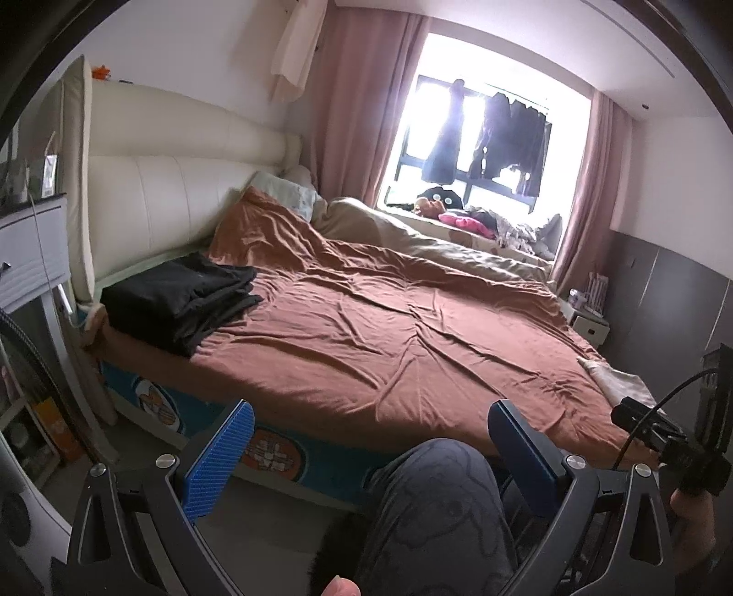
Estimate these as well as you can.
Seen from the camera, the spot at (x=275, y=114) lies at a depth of 1.51 m.
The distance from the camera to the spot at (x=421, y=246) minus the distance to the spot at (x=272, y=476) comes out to 0.97 m.
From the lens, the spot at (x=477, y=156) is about 2.06 m away.
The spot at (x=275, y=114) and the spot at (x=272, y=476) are 2.07 m apart.
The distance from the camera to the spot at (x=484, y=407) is 0.50 m.
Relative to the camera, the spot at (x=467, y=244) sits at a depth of 1.99 m.
